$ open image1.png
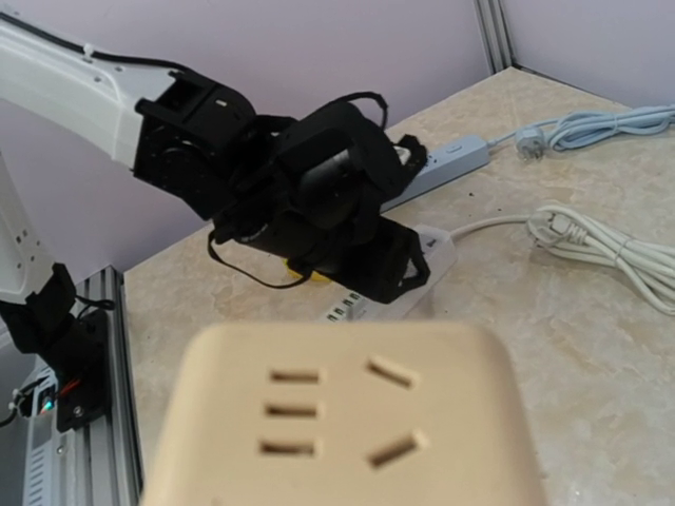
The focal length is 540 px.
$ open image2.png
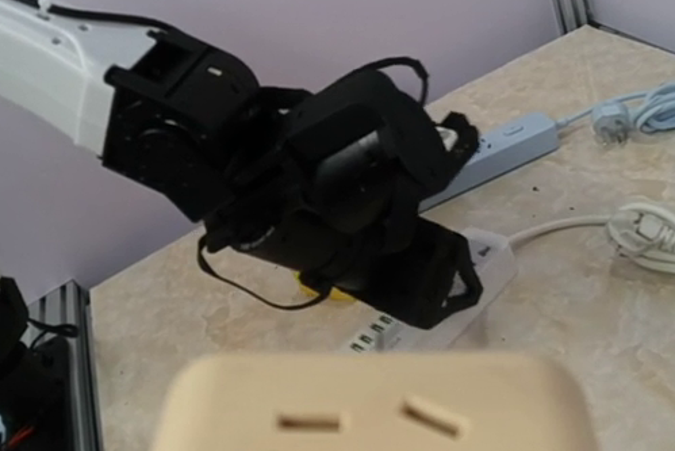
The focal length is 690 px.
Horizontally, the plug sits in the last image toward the right.
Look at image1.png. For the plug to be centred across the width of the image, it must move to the left.
